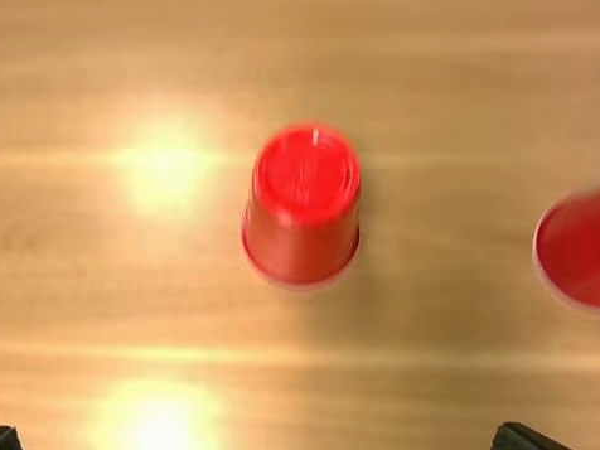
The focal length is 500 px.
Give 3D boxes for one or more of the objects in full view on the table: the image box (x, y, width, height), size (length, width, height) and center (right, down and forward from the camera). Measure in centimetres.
- red plastic cup: [242, 125, 119, 160], [7.6, 7.4, 11.2], [-0.2, -0.1, 34.3] cm

